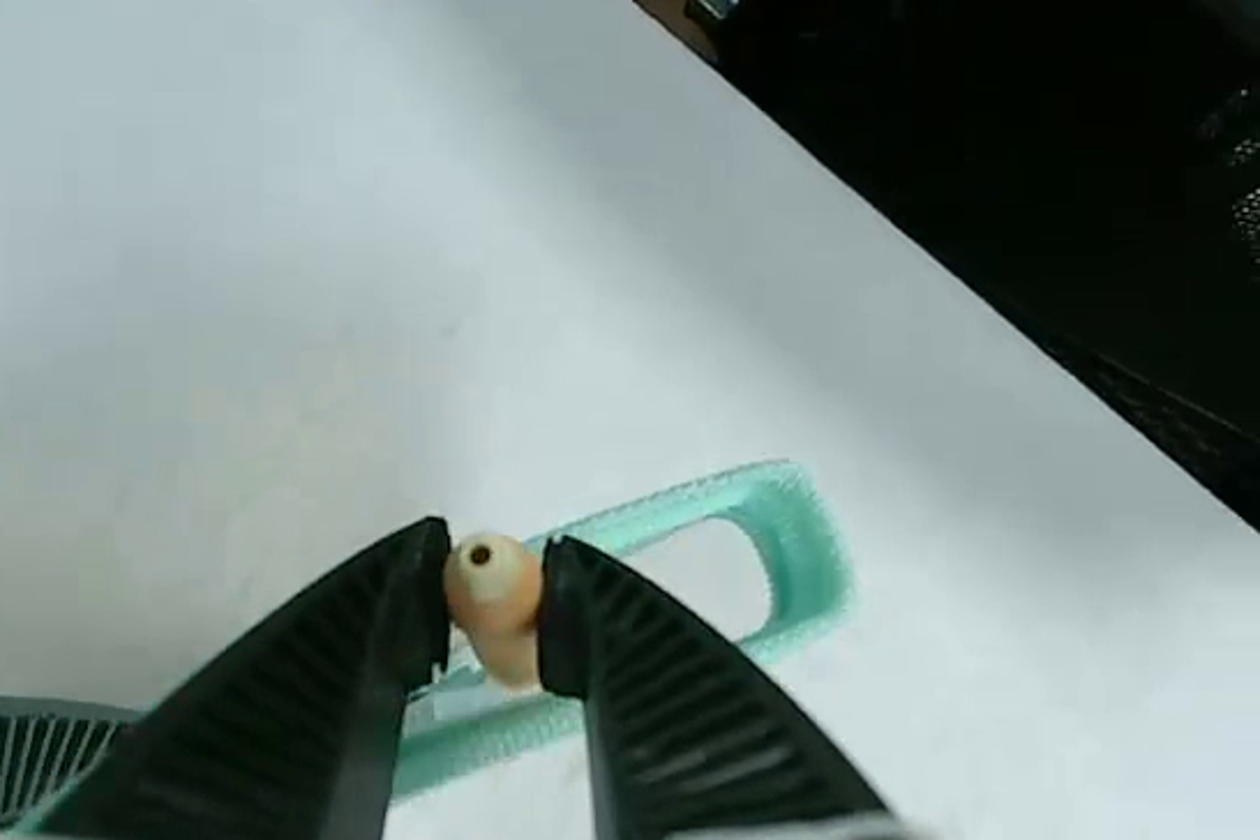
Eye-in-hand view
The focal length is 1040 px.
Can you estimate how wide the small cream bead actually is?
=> ~11 mm.
